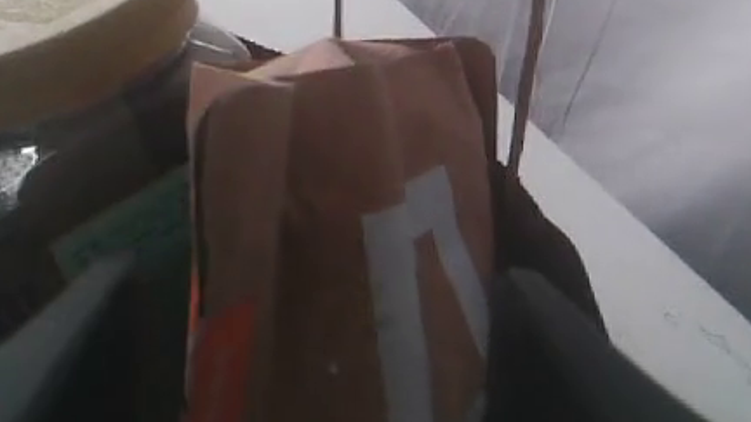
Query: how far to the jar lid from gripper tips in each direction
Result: Left by 7.2 centimeters, up by 1.0 centimeters, forward by 11.3 centimeters
